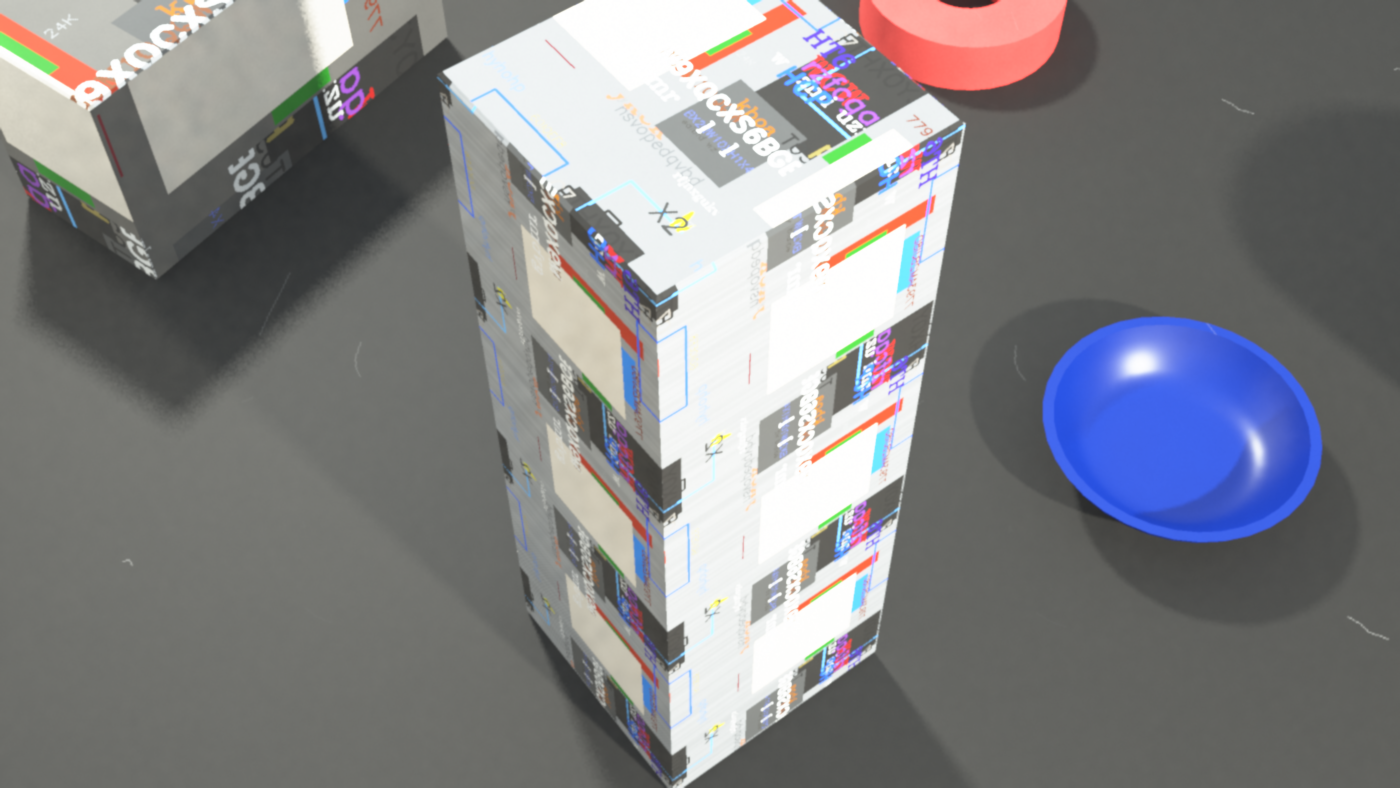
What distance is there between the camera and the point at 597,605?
400 mm

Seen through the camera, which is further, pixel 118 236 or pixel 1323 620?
pixel 118 236

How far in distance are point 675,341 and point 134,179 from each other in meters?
0.274

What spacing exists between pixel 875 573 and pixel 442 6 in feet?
0.904

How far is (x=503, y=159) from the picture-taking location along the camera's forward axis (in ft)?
0.984

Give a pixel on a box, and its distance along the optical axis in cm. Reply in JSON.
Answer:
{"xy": [702, 342], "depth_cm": 29.2}

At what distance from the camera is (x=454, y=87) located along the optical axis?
30.4 cm

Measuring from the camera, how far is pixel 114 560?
18.64 inches

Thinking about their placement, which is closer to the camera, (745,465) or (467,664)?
(745,465)

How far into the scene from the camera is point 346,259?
21.16 inches

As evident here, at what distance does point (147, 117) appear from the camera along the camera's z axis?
49.4 cm

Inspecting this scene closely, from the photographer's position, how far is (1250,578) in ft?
1.540

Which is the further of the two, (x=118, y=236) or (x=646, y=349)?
(x=118, y=236)

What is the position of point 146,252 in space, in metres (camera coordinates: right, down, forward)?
(-0.168, -0.043, 0.522)

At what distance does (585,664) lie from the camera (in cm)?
43.9

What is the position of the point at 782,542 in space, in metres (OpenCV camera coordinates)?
(0.018, 0.032, 0.370)

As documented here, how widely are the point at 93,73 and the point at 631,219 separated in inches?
10.22

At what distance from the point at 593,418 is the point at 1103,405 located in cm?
21.6
